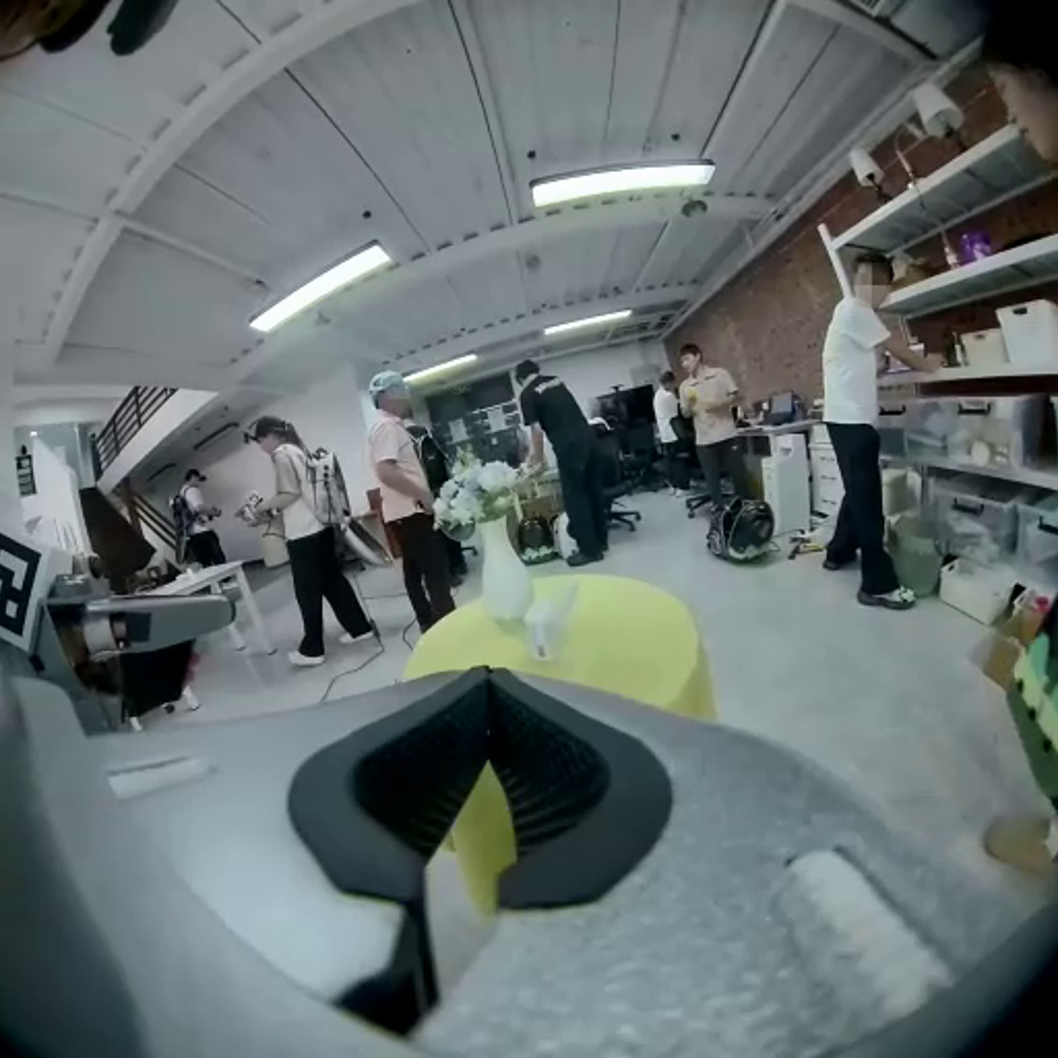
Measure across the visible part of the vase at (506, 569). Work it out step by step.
Real span ≈ 18.4 cm
Opposite edges: (505, 519), (508, 618)
Span in the image = sqrt((508 - 505)^2 + (618 - 519)^2) = 99 px
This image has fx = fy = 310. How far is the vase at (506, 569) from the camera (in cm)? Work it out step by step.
Depth = focal length * real span / span in the image = 310 * 18.4 / 99 = 57.6 cm
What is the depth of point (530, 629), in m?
0.432
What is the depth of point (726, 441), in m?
2.254
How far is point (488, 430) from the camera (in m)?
4.967
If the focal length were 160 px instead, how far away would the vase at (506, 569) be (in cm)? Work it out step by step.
Depth = focal length * real span / span in the image = 160 * 18.4 / 99 = 29.7 cm
